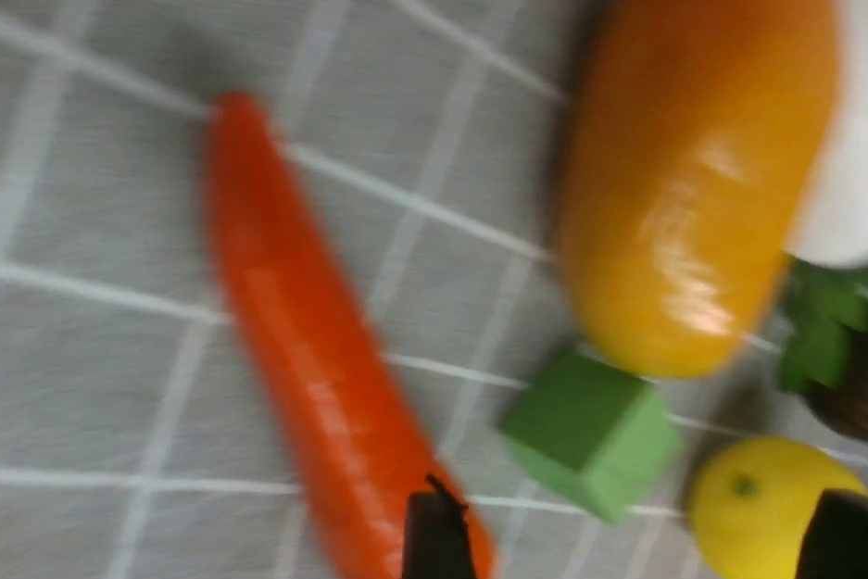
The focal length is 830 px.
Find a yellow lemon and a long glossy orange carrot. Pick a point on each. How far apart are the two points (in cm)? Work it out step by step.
Yellow lemon: pixel (754, 515), depth ≈ 31.4 cm
Long glossy orange carrot: pixel (324, 370), depth ≈ 17.3 cm
Difference in the image plane ≈ 17.3 cm
Depth difference = 31.4 − 17.3 = 14.1 cm
Total distance = √(difference in the image plane² + depth difference²) = √(17.3² + 14.1²) = 22.3 cm
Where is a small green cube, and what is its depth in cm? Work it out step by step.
Pixel: (588, 435)
Edge pixels: (530, 383), (655, 478)
Size in the image = √((655 − 530)² + (478 − 383)²) = 157 px
Actual size ≈ 4.5 cm
Depth = focal length × actual size ÷ size in the image = 830 × 4.5 ÷ 157 = 23.8 cm
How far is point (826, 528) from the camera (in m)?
0.111
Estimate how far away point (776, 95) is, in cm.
18.4
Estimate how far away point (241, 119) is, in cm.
15.8
